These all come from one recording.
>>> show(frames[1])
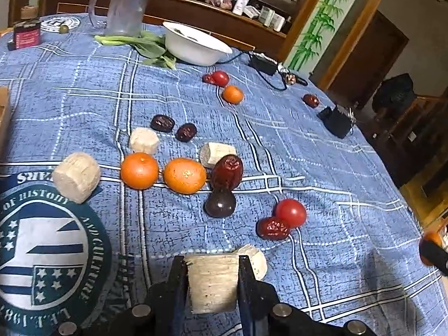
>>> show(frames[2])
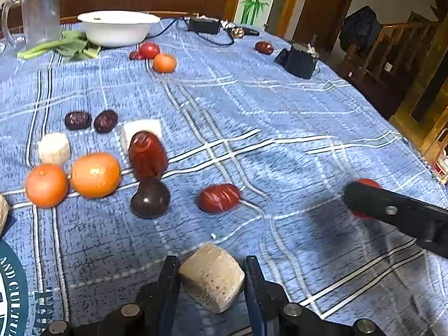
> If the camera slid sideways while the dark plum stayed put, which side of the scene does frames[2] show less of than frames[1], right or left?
left
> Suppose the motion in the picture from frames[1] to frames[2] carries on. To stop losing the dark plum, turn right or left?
left
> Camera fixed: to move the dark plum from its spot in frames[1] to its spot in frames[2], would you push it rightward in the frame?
no
